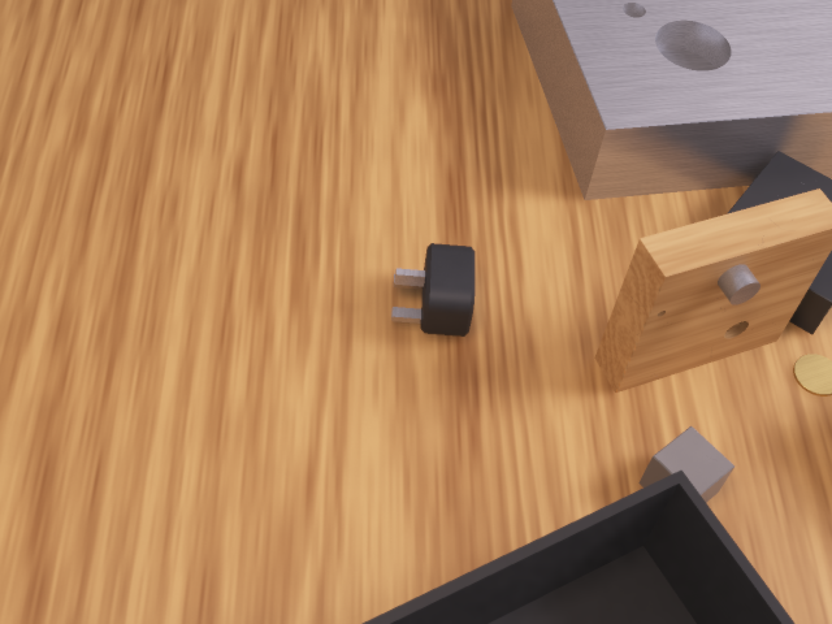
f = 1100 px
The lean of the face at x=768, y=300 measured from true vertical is 0 deg.
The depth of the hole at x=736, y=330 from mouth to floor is 4mm.
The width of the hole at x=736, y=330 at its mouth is 14mm.
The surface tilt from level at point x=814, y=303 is 90 deg.
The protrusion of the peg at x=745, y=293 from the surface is 11mm.
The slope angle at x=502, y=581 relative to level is 90 deg.
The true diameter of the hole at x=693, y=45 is 44mm.
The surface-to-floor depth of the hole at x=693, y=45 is 22mm.
